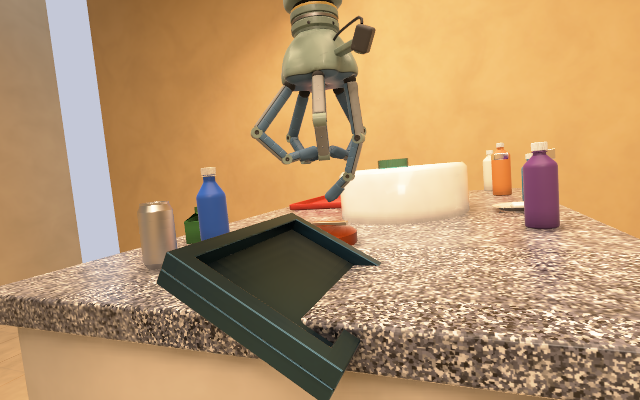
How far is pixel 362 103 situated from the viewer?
2403 mm

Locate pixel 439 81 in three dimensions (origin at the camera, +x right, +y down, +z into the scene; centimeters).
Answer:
(74.8, -74.2, 221.3)

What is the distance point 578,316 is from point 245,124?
2.66 meters

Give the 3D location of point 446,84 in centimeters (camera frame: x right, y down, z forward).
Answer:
(78.7, -71.9, 220.0)

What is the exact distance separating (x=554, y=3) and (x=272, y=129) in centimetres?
188.8

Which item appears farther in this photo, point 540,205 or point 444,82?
point 444,82

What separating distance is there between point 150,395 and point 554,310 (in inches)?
20.51

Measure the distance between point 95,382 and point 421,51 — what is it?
2.31 meters

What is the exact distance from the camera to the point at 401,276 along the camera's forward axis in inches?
18.73

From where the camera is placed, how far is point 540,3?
6.500ft

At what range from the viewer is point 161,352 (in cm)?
48.5

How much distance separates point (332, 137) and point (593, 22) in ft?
5.23

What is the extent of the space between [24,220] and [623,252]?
422.4cm

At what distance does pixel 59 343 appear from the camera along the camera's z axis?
56.5 cm

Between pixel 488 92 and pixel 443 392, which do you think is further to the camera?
pixel 488 92

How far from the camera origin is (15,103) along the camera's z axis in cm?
326.5

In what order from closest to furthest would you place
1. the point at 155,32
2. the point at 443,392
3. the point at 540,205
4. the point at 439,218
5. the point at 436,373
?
1. the point at 436,373
2. the point at 443,392
3. the point at 540,205
4. the point at 439,218
5. the point at 155,32

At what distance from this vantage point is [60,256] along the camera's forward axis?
3.56m

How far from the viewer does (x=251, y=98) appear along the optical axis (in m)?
2.71

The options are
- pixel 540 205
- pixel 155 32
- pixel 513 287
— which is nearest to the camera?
pixel 513 287

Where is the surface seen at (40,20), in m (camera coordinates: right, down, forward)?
(-2.767, -1.777, 3.500)

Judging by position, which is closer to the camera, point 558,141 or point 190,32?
point 558,141

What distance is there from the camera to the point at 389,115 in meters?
2.35
